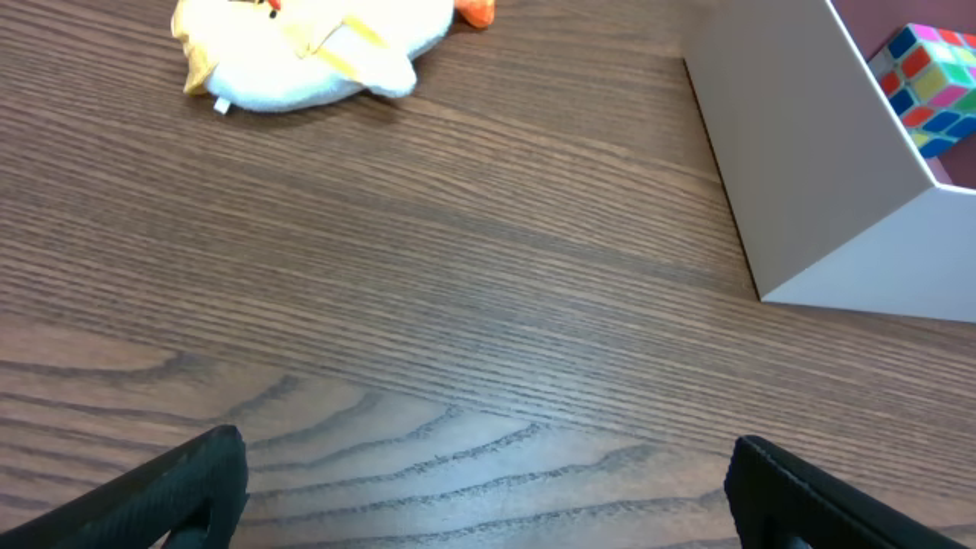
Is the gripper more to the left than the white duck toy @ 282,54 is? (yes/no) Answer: no
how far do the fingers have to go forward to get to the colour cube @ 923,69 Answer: around 10.1 in
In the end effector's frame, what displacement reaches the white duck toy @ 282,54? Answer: left: 3.5 in / up: 2.6 in / forward: 6.4 in
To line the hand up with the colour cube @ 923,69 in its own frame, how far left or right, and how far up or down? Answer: right: 10.4 in / up: 2.1 in
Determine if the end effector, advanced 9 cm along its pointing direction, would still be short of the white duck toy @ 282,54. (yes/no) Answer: yes
